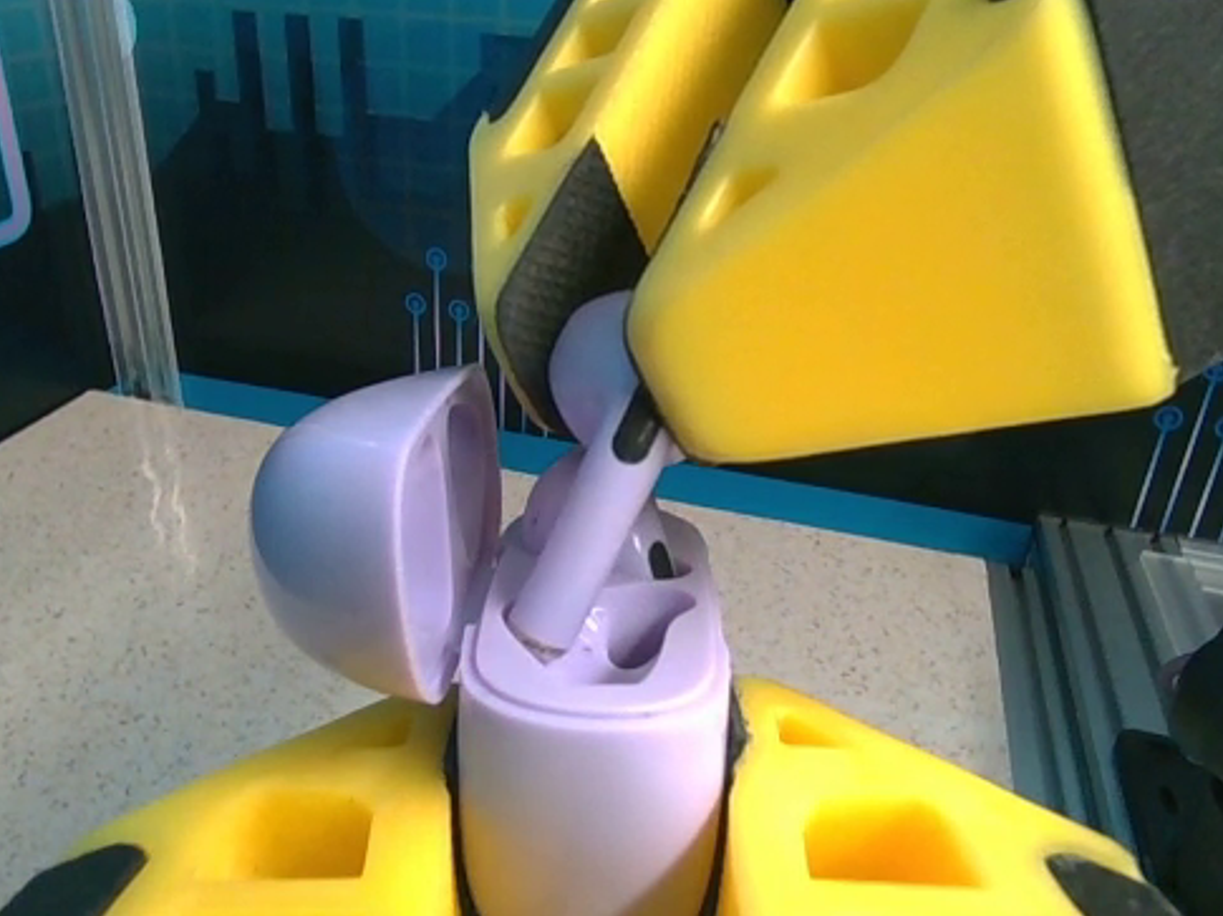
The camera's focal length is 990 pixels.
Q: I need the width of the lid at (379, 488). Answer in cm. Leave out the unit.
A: 2.2
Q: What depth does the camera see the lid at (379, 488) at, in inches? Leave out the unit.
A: 3.0
